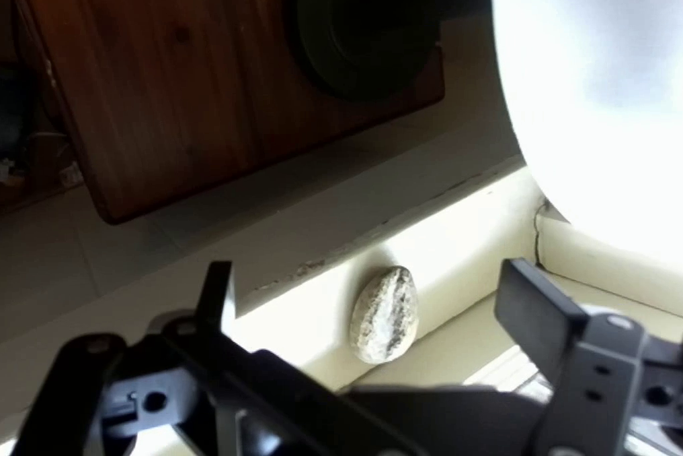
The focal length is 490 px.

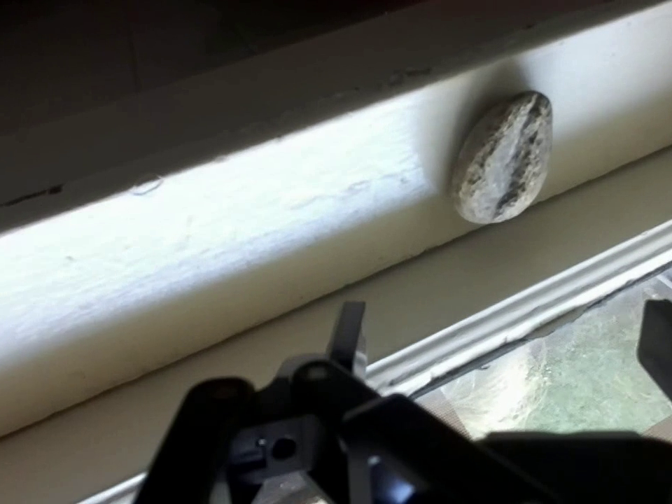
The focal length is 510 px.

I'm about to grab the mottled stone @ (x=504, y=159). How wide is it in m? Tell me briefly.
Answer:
Best guess: 0.038 m.
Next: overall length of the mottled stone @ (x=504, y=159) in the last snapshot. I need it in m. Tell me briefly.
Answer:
0.058 m.
